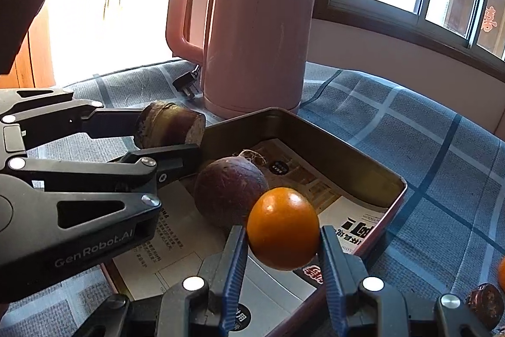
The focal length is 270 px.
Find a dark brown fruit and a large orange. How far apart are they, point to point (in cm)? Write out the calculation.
Dark brown fruit: pixel (486, 302), depth ~ 12.7 cm
Large orange: pixel (283, 229), depth ~ 10.8 cm
Gap across the image ~ 16.4 cm
Depth gap = 12.7 - 10.8 = 1.9 cm
Total distance = sqrt(gap across the image**2 + depth gap**2) = sqrt(16.4**2 + 1.9**2) = 16.5 cm
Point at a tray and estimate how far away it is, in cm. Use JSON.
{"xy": [354, 172], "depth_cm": 22.4}
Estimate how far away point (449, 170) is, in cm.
28.9
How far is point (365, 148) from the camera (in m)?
0.317
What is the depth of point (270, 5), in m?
0.254
